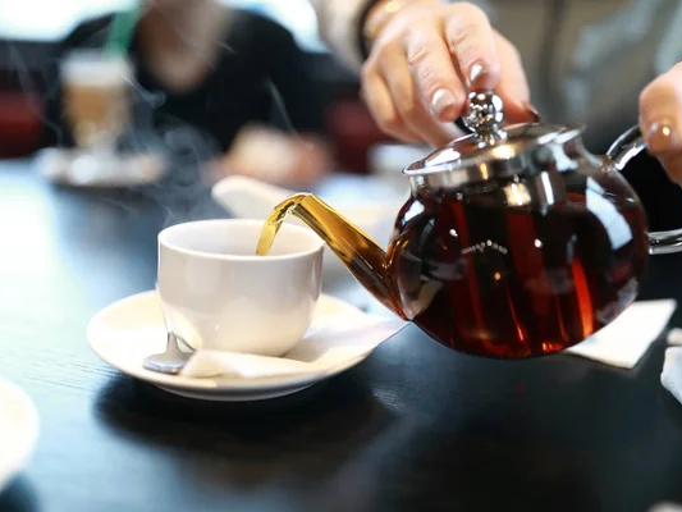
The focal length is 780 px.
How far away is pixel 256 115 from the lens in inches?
84.7

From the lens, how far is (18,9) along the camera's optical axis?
2.79 meters

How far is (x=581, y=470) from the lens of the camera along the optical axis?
16.8 inches

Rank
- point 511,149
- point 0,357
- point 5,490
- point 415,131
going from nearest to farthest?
point 5,490 → point 511,149 → point 0,357 → point 415,131

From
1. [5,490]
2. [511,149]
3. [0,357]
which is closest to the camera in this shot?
[5,490]

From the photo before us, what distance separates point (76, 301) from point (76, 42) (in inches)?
61.3

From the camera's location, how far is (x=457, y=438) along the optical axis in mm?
457

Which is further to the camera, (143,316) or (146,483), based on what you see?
(143,316)

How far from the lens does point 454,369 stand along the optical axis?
1.86 feet

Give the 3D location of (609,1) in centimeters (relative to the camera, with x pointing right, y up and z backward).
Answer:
(56, 53, -162)

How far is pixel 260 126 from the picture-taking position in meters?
2.12

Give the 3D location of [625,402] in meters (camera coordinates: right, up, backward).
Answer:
(0.19, -0.10, -0.51)

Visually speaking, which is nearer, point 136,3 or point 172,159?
point 172,159

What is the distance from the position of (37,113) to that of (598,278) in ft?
8.29

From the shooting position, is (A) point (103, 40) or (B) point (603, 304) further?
(A) point (103, 40)

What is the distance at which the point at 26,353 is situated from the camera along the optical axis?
1.85ft

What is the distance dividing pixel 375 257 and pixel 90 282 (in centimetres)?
34

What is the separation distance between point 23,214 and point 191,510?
79cm

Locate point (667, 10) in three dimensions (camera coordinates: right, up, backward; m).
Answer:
(0.62, 0.47, -1.48)

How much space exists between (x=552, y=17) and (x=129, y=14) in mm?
1112

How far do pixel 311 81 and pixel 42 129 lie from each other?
2.46 feet

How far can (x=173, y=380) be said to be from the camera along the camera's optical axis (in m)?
0.47

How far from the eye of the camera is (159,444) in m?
0.44
